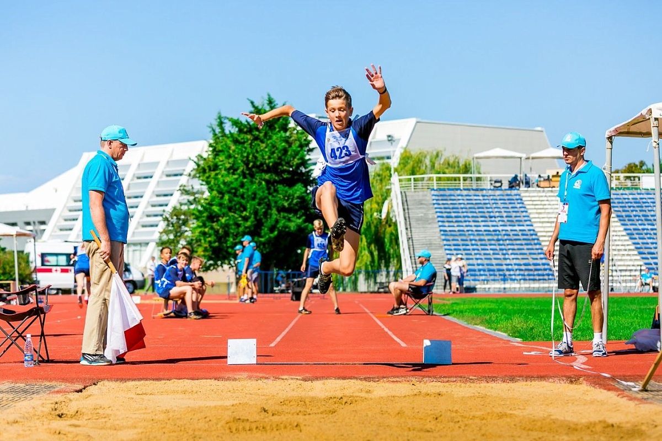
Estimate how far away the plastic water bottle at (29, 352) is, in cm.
807.8
